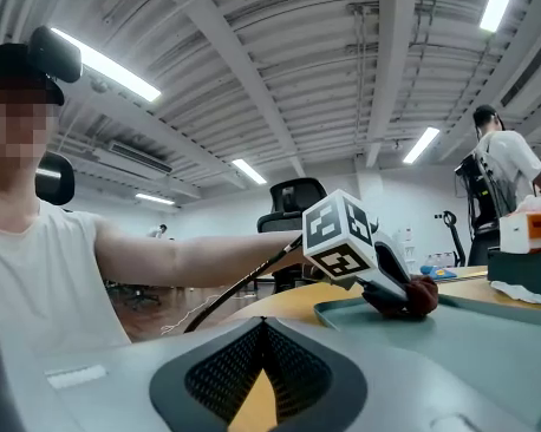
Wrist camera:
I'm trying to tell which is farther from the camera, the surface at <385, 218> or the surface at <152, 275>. the surface at <385, 218>
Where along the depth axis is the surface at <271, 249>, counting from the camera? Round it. 27 centimetres
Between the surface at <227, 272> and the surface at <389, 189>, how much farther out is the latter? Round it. 328 centimetres
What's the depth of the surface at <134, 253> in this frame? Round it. 23 centimetres
